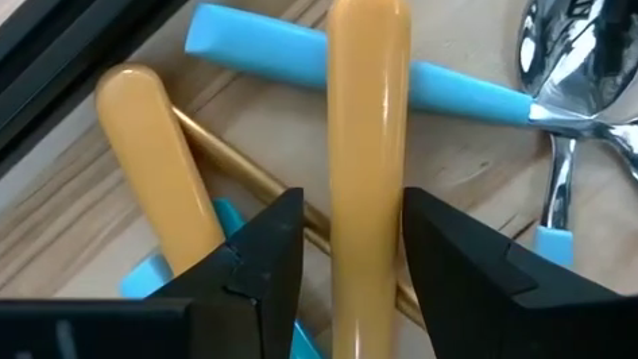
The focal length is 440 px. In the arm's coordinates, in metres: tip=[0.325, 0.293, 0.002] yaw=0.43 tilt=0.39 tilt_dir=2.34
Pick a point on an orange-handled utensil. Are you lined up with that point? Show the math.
Orange-handled utensil: at (364, 130)
Spot straight below the gripper: (357, 209)
Offset right in the image ~ 0.002 m
Offset up in the image ~ 0.020 m
Image right, in the arm's axes = (cos(yaw), sin(yaw)) = (cos(0.43), sin(0.43)) = (0.909, 0.417)
Image up, in the arm's axes = (-sin(yaw), cos(yaw)) = (-0.417, 0.909)
Move = offset right * image right + offset up * image up = 0.002 * (0.909, 0.417) + 0.020 * (-0.417, 0.909) = (-0.007, 0.019) m
Target = tip + move = (0.325, 0.293) + (-0.007, 0.019) = (0.318, 0.312) m
Distance to move = sqrt((-0.007)**2 + 0.019**2) = 0.02025 m
Lined up (within 0.02 m)? 0.02025 >= 0.02, so no
